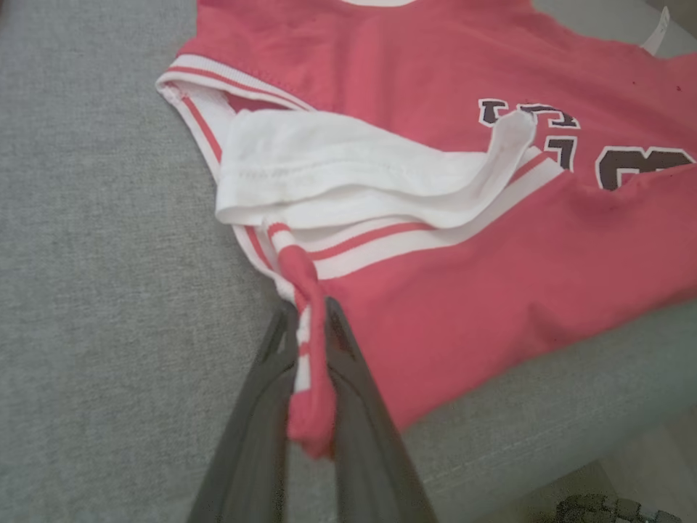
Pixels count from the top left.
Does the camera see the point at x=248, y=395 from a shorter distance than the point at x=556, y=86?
Yes.
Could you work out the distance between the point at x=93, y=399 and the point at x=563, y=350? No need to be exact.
Somewhere around 19 cm.
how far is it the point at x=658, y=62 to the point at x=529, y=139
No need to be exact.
Around 27 cm, point to point.
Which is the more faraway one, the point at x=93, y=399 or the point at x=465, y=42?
The point at x=465, y=42 is the farther one.
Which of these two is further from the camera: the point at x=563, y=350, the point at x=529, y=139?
The more distant is the point at x=563, y=350.
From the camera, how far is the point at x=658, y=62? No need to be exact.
Roughly 31 cm from the viewpoint.
